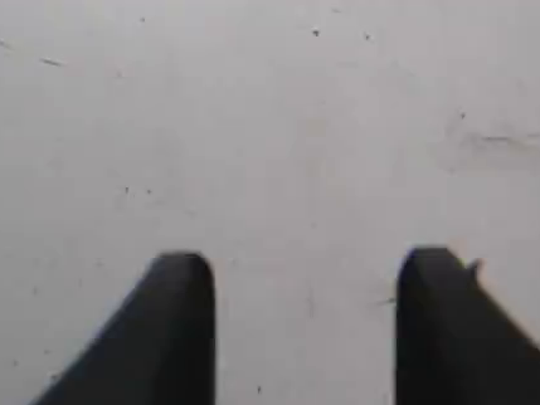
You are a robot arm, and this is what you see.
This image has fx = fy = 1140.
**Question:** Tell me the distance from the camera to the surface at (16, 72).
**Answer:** That's 24.1 cm.

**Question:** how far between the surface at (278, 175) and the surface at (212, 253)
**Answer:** That's roughly 2.3 cm.

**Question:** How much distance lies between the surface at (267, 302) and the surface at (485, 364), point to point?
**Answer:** Close to 16.0 cm.

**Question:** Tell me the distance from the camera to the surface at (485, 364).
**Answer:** Estimated at 9.2 cm.

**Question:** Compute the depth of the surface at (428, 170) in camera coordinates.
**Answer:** Approximately 26.4 cm.

